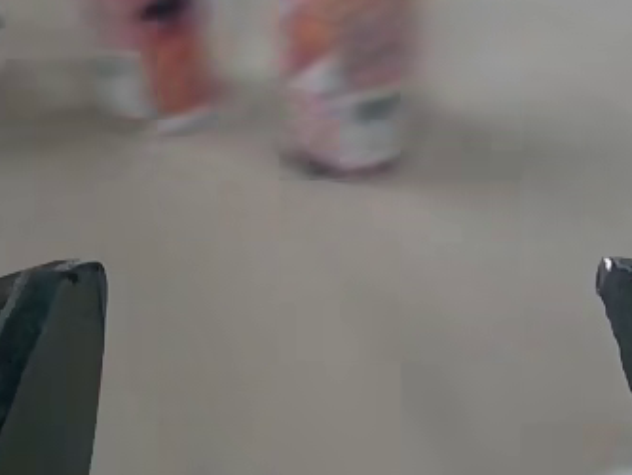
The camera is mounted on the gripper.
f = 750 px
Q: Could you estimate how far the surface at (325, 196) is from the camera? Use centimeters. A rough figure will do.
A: 36 cm
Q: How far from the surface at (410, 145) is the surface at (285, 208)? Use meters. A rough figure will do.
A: 0.08 m
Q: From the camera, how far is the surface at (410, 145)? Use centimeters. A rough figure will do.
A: 39 cm
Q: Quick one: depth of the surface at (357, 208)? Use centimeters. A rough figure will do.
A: 35 cm
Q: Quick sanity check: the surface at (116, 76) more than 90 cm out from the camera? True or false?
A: false
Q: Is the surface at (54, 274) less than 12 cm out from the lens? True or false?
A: true
